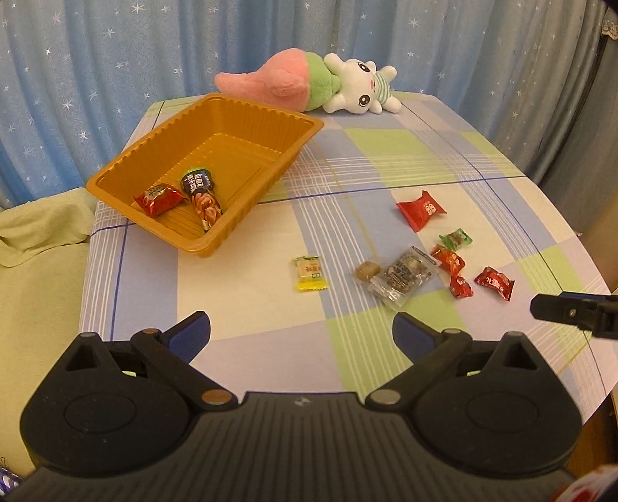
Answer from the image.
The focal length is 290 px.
**Need the closer of the orange tray and the red packet to the camera.**
the red packet

**What's the grasp width for the yellow sweet, in metres?**
0.027 metres

**quick check: the yellow sweet or the blue starred curtain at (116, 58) closer to cam?**
the yellow sweet

**Would you say the plush toy or the dark cone-shaped snack bag is farther from the camera?**
the plush toy

**The worktop — depth, in metres?**
0.447 metres

